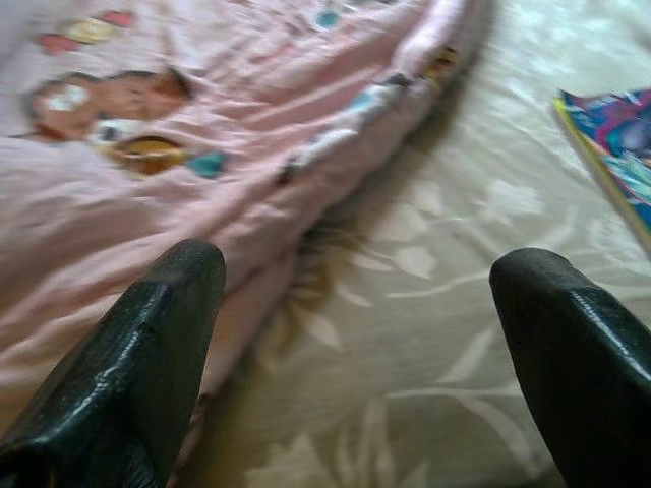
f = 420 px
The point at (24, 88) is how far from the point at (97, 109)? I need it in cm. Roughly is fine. approx. 10 cm
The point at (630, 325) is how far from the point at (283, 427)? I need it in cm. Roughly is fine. approx. 23 cm
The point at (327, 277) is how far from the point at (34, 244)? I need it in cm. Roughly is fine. approx. 18 cm
